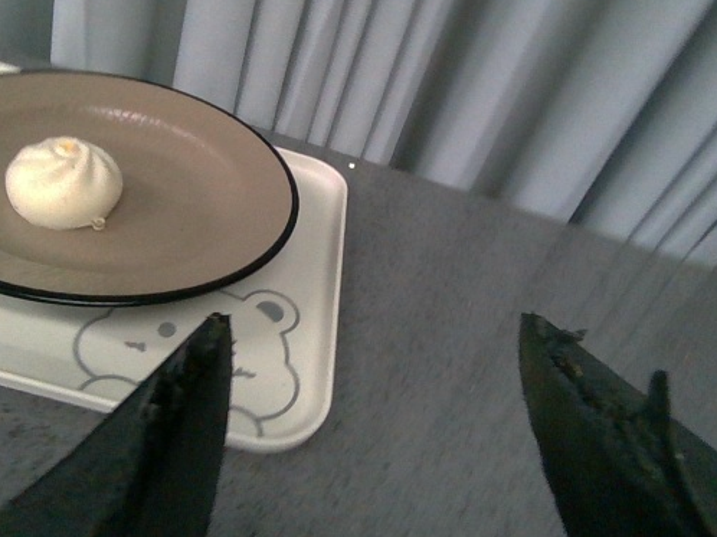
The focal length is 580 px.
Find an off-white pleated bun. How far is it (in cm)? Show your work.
Position in the image: (64, 180)
Edges: (62, 229), (65, 137)
Span in the image = √((65 - 62)² + (229 - 137)²) = 92 px
Physical span ≈ 5.0 cm
Depth = focal length × physical span / span in the image = 580 × 5.0 / 92 = 31.5 cm
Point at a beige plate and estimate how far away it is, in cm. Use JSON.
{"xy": [190, 208], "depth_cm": 36.8}
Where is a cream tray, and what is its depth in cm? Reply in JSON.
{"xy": [305, 281], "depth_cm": 36.5}
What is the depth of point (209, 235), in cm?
34.7
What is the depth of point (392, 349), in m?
0.343
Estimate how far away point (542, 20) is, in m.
0.446
